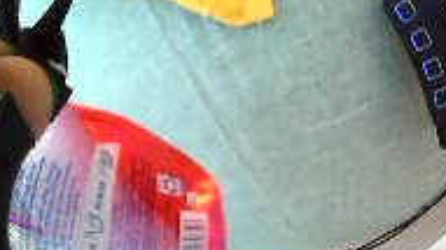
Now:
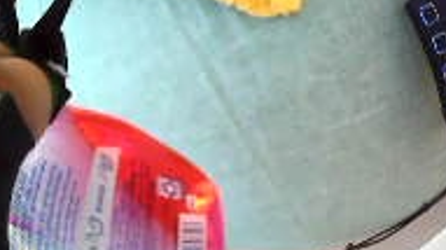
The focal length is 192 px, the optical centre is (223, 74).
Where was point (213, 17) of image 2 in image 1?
[195, 28]
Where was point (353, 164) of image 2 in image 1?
[340, 166]
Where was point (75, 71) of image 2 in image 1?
[75, 75]
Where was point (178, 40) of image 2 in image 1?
[165, 50]
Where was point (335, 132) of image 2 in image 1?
[317, 133]
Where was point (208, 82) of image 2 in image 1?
[194, 88]
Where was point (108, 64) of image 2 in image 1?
[105, 73]
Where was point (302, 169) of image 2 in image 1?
[287, 170]
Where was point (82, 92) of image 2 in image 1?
[82, 96]
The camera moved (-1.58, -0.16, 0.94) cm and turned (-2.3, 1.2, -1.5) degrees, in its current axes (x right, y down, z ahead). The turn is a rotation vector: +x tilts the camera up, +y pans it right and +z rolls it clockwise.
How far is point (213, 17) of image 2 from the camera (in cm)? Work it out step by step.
In image 1: (195, 28)
Lens distortion: small
Corrected for the turn = (195, 28) rotated by (2.3, -1.2, 1.5) degrees = (192, 19)
Shift in x = 192 - 213 = -21 px
Pixels from centre = 192 - 223 = -31 px
Depth = (focal length * move right - pixels from centre * move ahead) / shift = (192 * (-1.58) - (-31) * 0.94) / (-21) = (-303.36 - (-29.14)) / (-21) = -274.22 / (-21) = 13.1 cm
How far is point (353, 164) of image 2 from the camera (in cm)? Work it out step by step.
In image 1: (340, 166)
Lens distortion: too large to triangulate
Depth by eye: about 12.1 cm
